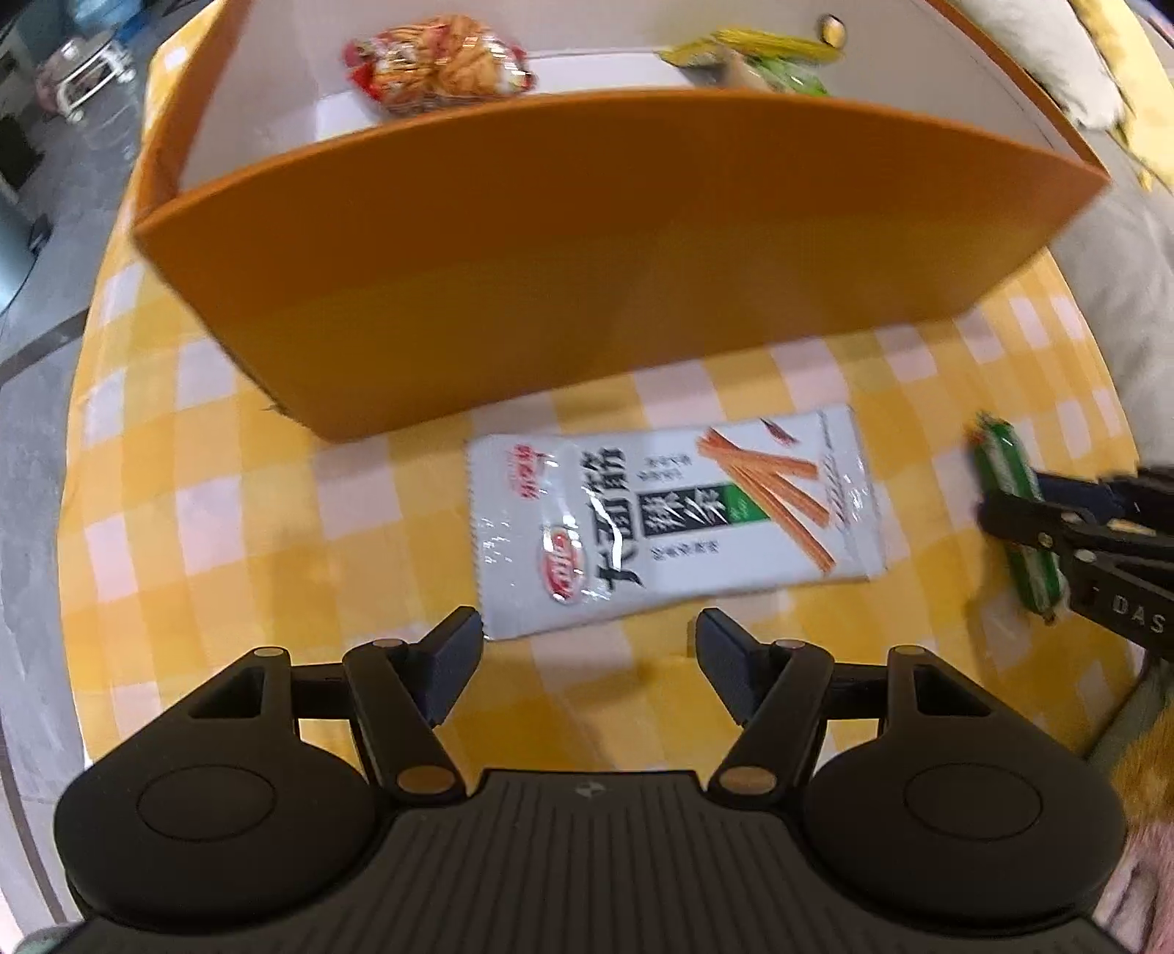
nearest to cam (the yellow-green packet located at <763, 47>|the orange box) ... The orange box.
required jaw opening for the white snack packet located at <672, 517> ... 5.3 centimetres.
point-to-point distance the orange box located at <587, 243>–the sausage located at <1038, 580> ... 20.6 centimetres.
